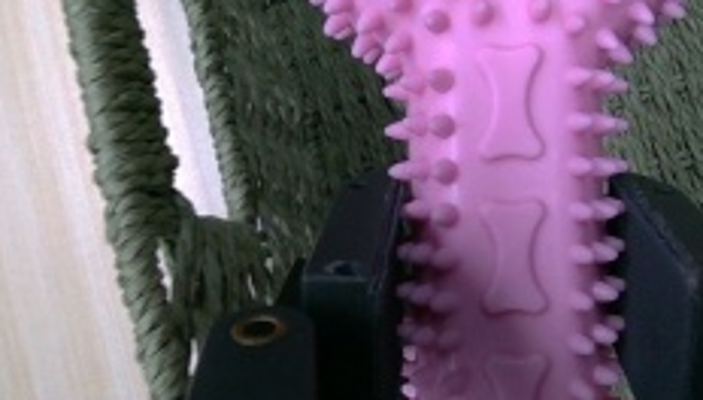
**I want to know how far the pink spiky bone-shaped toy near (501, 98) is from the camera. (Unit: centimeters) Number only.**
7.5

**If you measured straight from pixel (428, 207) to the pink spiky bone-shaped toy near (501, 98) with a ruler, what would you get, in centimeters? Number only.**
1.6

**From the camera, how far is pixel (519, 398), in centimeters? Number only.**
7.5

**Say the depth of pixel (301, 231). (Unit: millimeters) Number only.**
193

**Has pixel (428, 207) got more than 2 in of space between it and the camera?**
Yes.

